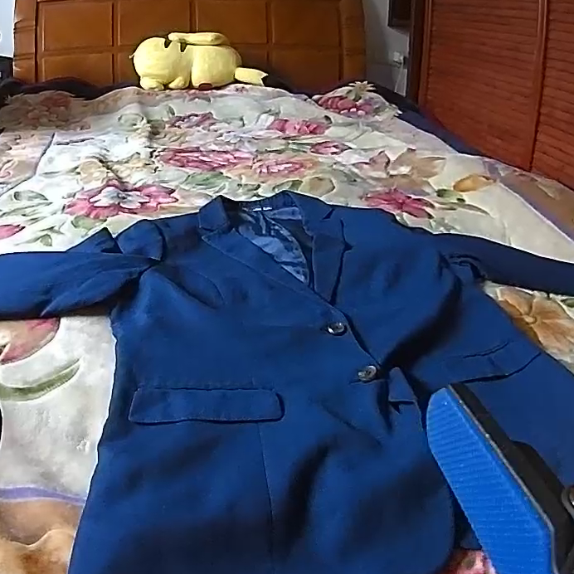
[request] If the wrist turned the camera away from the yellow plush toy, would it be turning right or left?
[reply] right
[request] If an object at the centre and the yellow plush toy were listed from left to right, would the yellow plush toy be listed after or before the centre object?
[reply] before
